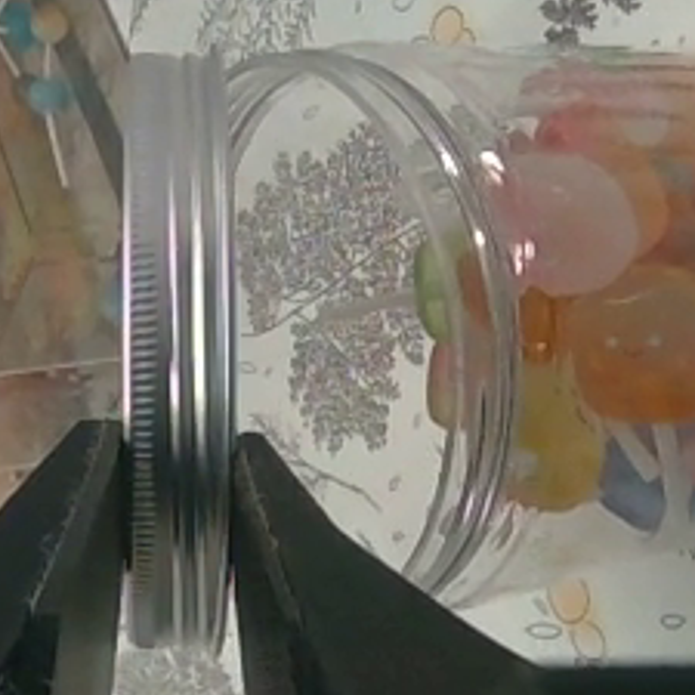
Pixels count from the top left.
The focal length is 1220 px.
**The lid or the jar, farther from camera?**
The jar, I'd say.

**Along its longest axis, how long is the lid? Round it.**
About 7 centimeters.

**Does the width of the lid exceed 2.6 centimeters?**
No.

